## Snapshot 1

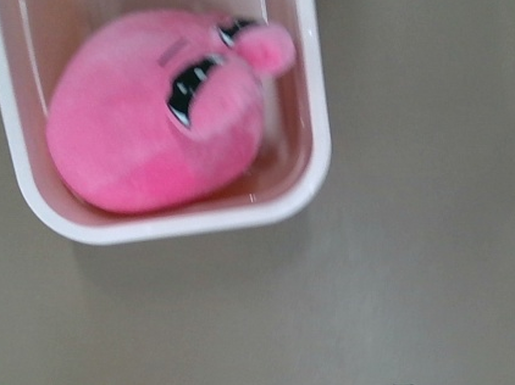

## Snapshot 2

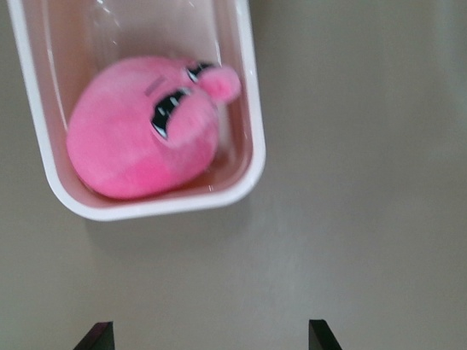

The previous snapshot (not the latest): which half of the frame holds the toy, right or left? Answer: left
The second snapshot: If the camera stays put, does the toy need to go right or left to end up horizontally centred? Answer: right
